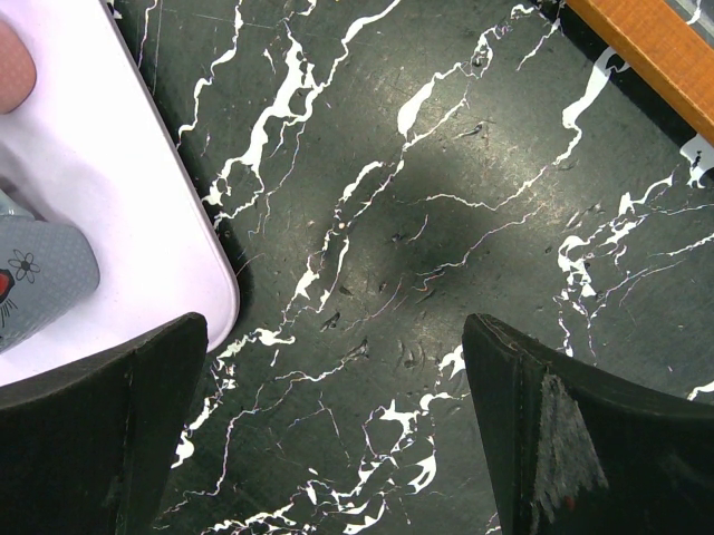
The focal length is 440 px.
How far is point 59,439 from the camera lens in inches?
2.85

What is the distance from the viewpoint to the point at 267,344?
24.3 cm

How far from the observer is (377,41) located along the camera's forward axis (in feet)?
0.65

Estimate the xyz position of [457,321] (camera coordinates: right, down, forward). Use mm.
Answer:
(51, 25, 223)

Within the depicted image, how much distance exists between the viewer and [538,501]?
0.303ft

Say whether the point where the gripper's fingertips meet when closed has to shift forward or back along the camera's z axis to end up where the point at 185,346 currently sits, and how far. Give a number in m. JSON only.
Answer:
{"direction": "back", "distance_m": 0.020}

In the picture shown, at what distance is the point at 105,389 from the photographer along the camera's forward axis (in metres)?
0.09

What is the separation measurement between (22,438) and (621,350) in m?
0.23

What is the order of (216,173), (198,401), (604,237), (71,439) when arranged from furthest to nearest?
(198,401) > (216,173) > (604,237) > (71,439)

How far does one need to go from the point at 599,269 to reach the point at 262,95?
0.594 ft

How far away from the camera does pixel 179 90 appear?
8.56 inches

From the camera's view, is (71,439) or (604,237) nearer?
(71,439)

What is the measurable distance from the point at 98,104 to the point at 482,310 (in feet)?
0.73

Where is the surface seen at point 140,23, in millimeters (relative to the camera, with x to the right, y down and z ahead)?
(-107, -121, 213)

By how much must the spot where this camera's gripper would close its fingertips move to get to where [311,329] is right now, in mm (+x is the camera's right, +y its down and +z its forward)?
(-17, 14, 88)

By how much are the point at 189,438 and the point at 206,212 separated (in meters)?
0.14

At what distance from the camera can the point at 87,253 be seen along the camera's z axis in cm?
23.8

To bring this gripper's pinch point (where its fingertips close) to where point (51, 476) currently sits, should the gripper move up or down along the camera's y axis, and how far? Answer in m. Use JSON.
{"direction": "down", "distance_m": 0.017}

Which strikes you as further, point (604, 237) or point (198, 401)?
point (198, 401)

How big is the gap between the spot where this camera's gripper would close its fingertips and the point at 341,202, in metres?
0.09

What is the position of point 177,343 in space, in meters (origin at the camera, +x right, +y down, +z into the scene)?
(-0.051, 0.020, 0.123)

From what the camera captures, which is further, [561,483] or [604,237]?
[604,237]

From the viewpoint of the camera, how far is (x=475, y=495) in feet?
0.80

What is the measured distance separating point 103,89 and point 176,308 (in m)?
0.12

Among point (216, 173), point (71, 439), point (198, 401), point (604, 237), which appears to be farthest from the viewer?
point (198, 401)

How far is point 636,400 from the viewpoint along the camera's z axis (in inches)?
2.88

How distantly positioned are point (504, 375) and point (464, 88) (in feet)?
0.46
